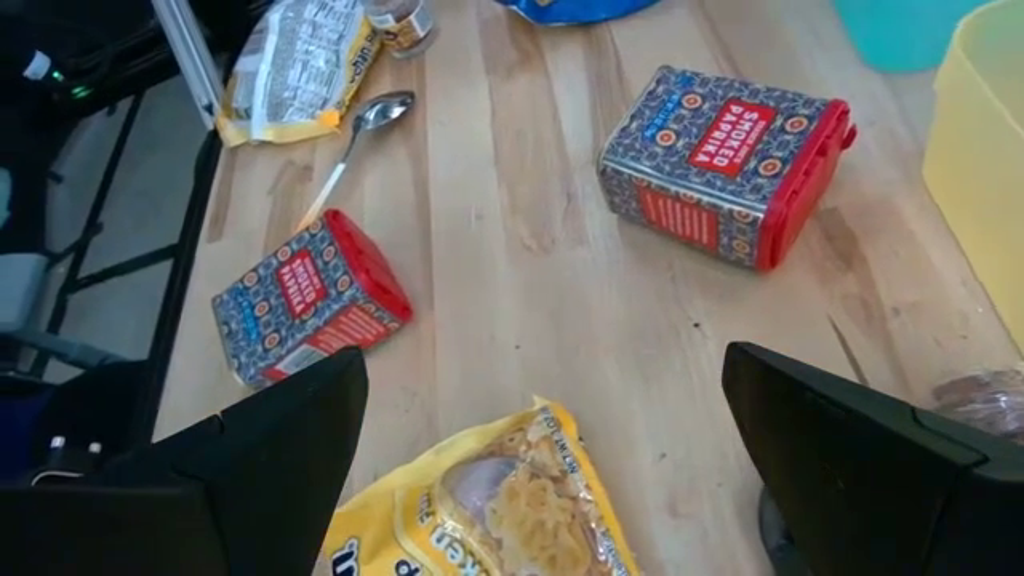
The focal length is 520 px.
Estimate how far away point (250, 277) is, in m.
0.273
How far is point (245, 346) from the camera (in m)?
0.250
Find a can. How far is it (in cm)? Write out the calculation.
Location: (727, 144)
Opposite edges: (688, 242), (753, 84)
Size in pixels = √((753 - 688)² + (242 - 84)²) = 171 px
Physical size ≈ 7.2 cm
Depth = focal length × physical size / size in pixels = 520 × 7.2 / 171 = 21.9 cm
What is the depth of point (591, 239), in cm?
26.5
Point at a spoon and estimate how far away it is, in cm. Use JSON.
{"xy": [386, 106], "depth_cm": 35.6}
